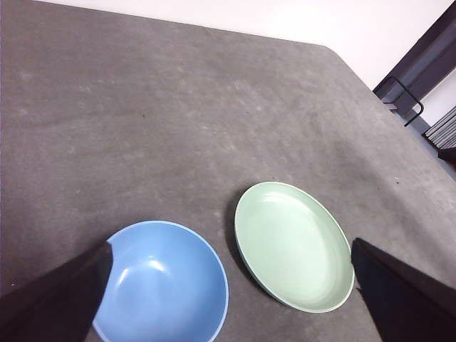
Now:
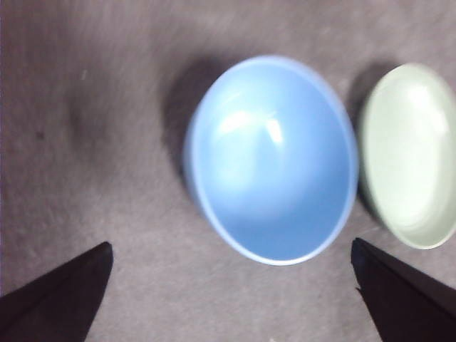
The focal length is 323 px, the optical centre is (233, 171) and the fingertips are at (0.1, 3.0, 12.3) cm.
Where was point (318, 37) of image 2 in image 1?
[187, 191]
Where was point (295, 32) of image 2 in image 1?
[168, 194]
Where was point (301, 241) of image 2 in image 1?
[201, 340]
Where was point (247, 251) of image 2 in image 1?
out of view
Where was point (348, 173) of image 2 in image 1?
[223, 279]
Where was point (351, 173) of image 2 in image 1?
[225, 278]
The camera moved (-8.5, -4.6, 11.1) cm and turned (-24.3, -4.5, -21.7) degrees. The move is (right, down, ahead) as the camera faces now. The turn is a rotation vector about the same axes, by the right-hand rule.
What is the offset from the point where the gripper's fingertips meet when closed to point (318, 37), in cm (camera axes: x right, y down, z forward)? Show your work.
In image 1: (187, 191)
Lens distortion: small
With the camera's turn undone = (187, 191) rotated by (24.3, 4.5, 21.7) degrees = (233, 37)
Shift in x = 233 - 318 = -85 px
Pixels from centre = 233 - 233 = 0 px
Depth = (focal length * move right - pixels from centre * move ahead) / shift = (323 * (-8.5) - 0 * 11.1) / (-85) = (-2745.5 - 0) / (-85) = -2745.5 / (-85) = 32.3 cm
Right of the camera = (x - centre x) * depth / focal length = (318 - 233) * 32.3 / 323 = 8.5 cm
Down from the camera = (y - centre y) * depth / focal length = (37 - 171) * 32.3 / 323 = -13.4 cm
Offset = (right, down, depth) - fingertips = (8.5, -13.4, 32.3) - (0.1, 3.0, 12.3) = (8.4, -16.4, 20.0) cm
Is that point where the fingertips would close? no
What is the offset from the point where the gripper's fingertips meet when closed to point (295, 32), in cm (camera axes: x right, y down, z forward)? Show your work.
In image 1: (168, 194)
Lens distortion: small
With the camera's turn undone = (168, 194) rotated by (24.3, 4.5, 21.7) degrees = (213, 33)
Shift in x = 213 - 295 = -82 px
Pixels from centre = 213 - 233 = -20 px
Depth = (focal length * move right - pixels from centre * move ahead) / shift = (323 * (-8.5) - (-20) * 11.1) / (-82) = (-2745.5 - (-222)) / (-82) = -2523.5 / (-82) = 30.8 cm
Right of the camera = (x - centre x) * depth / focal length = (295 - 233) * 30.8 / 323 = 5.9 cm
Down from the camera = (y - centre y) * depth / focal length = (32 - 171) * 30.8 / 323 = -13.3 cm
Offset = (right, down, depth) - fingertips = (5.9, -13.3, 30.8) - (0.1, 3.0, 12.3) = (5.8, -16.3, 18.5) cm
Is that point where the fingertips would close? no
